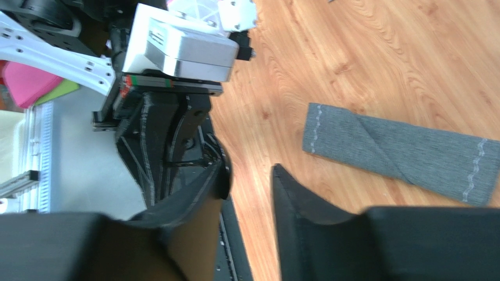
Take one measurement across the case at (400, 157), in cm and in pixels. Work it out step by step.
Actual span: about 8.6 cm
Edge pixels: (396, 179), (407, 124)
Span in the image = sqrt((407 - 396)^2 + (179 - 124)^2) = 56 px
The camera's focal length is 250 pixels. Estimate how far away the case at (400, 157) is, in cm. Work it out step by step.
Depth = focal length * actual span / span in the image = 250 * 8.6 / 56 = 38.4 cm
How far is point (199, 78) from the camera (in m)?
0.154
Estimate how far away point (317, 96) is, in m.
0.478
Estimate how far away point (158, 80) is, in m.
0.175
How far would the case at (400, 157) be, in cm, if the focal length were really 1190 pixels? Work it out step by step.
Depth = focal length * actual span / span in the image = 1190 * 8.6 / 56 = 182.8 cm
